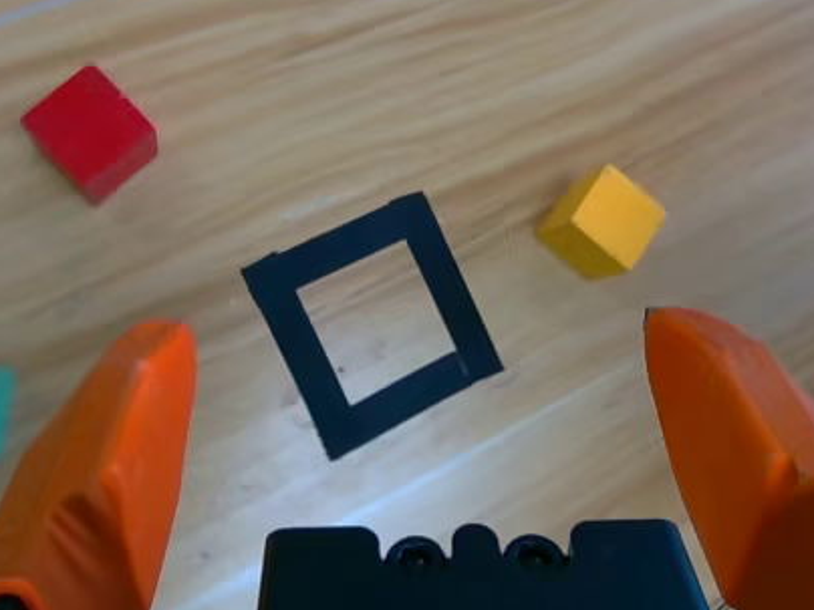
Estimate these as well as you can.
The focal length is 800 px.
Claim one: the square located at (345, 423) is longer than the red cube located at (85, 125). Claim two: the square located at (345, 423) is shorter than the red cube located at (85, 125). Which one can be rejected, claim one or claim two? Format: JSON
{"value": "claim two"}
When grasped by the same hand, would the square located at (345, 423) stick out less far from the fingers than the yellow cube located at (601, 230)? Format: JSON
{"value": "no"}
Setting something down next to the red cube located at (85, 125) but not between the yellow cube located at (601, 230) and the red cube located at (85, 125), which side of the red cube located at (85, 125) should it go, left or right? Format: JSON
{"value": "left"}
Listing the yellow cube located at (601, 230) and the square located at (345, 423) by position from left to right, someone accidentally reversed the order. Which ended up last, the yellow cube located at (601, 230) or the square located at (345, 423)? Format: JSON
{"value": "the square"}
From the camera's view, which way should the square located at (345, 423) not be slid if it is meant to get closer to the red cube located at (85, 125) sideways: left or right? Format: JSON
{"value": "right"}
